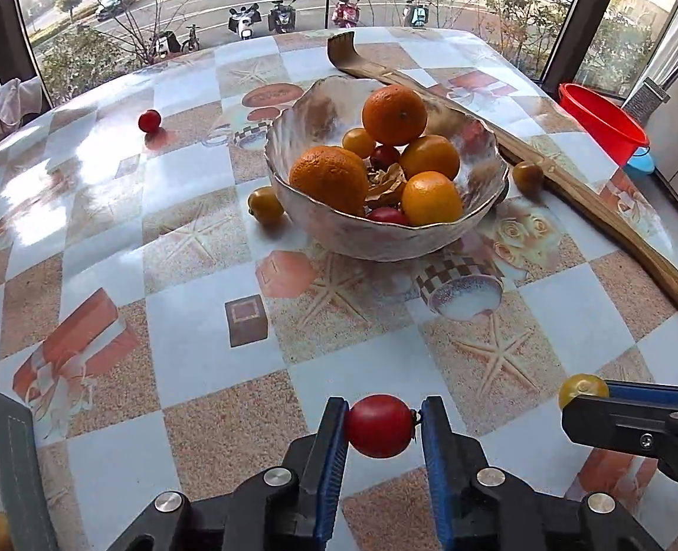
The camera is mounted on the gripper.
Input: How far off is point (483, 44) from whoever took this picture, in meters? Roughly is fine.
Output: 0.37
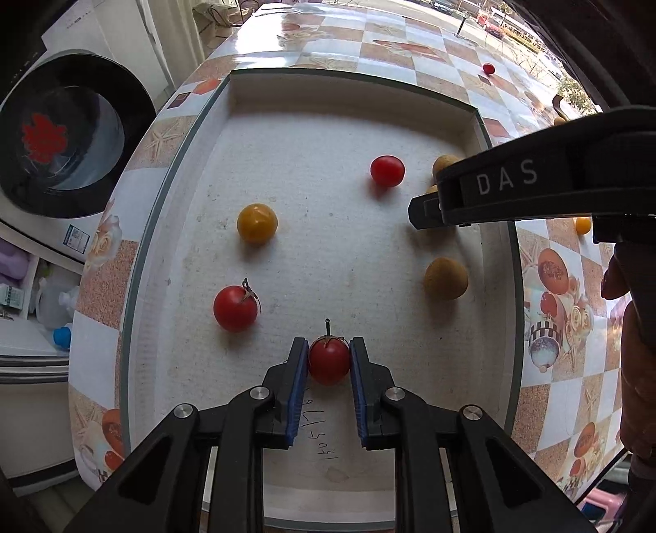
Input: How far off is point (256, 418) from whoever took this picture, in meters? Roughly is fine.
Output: 0.07
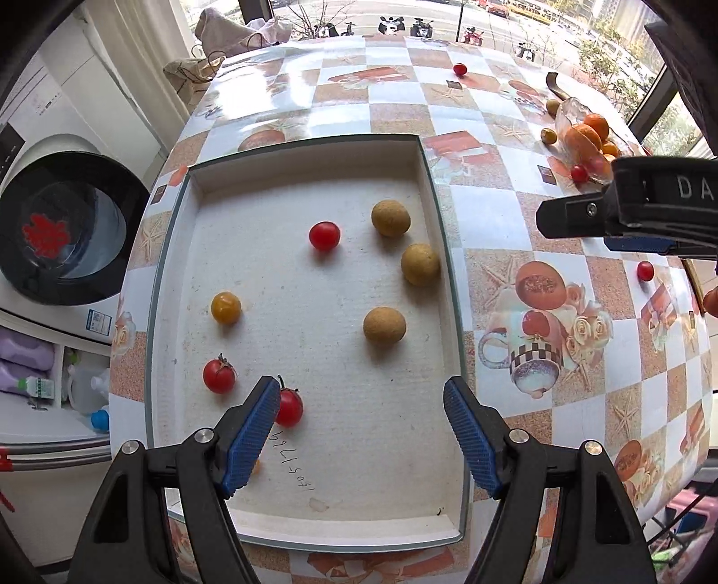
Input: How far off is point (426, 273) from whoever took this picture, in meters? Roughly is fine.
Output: 0.17
